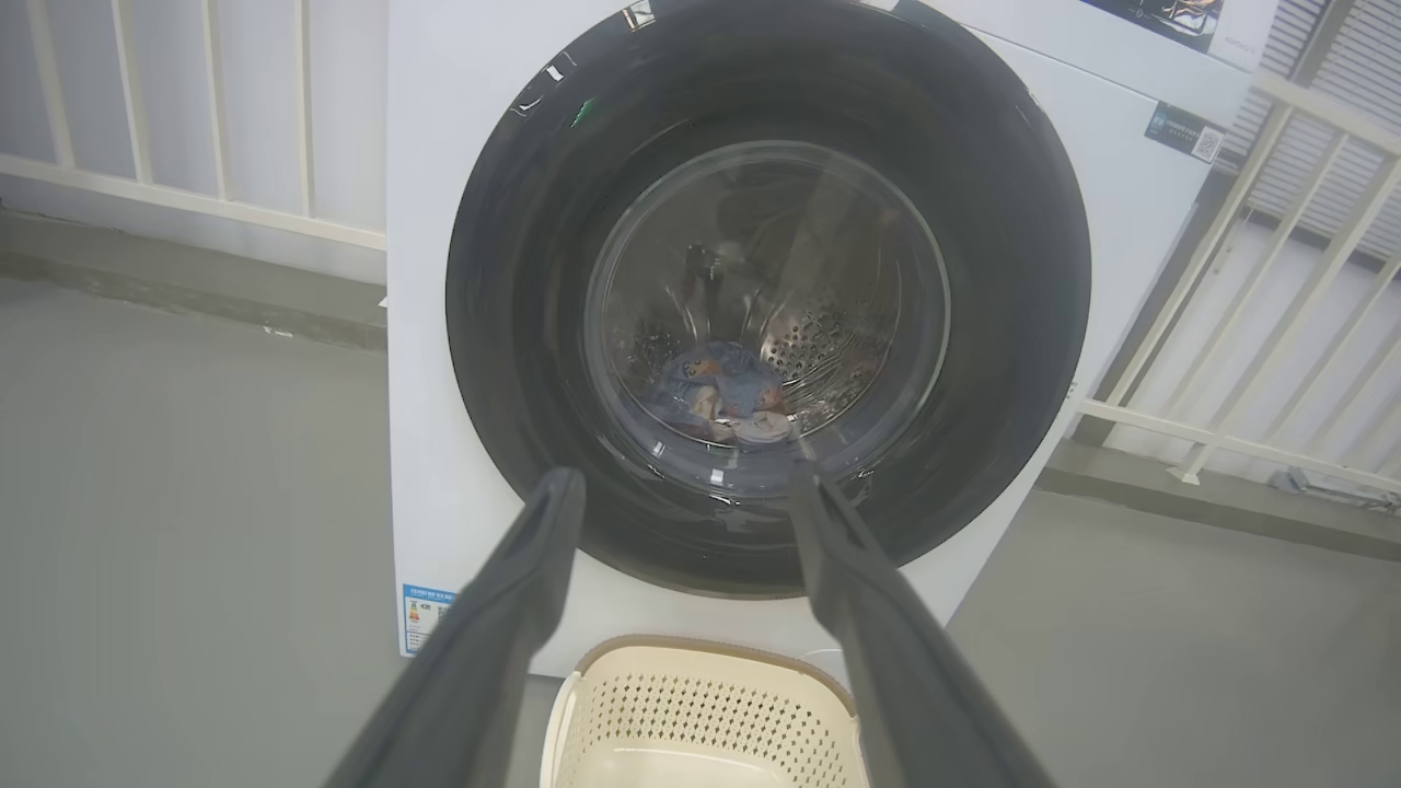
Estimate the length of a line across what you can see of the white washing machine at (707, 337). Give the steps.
Real size ~ 59.9 cm
Opposite edges: (390, 337), (1121, 337)
Size in the image = 1121 - 390 = 731 px
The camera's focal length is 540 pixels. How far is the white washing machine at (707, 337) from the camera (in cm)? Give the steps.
Depth = focal length * real size / size in the image = 540 * 59.9 / 731 = 44.2 cm
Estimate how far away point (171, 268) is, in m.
1.198
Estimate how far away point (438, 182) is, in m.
0.371
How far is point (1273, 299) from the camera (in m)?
1.280
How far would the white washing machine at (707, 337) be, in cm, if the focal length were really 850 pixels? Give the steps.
Depth = focal length * real size / size in the image = 850 * 59.9 / 731 = 69.7 cm
